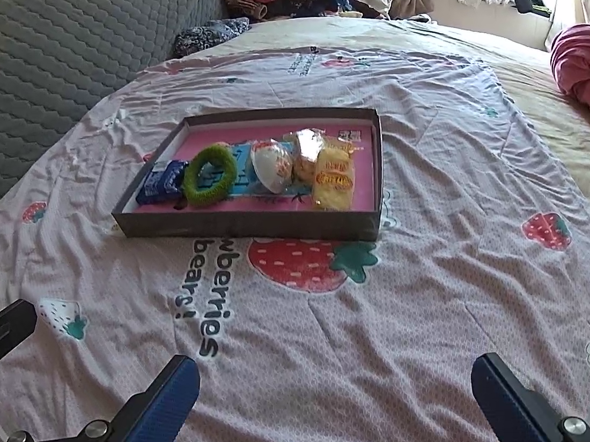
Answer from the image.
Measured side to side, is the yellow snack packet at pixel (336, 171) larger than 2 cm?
Yes.
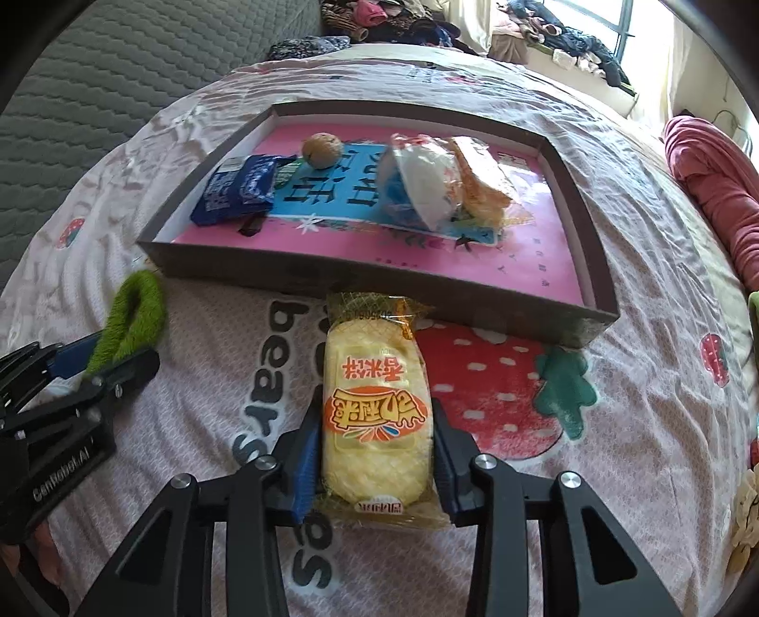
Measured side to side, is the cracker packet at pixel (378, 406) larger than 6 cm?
No.
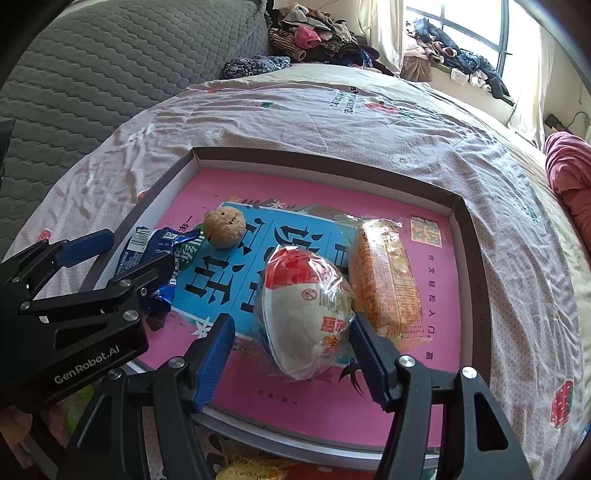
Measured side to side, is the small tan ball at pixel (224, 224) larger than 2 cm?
Yes.
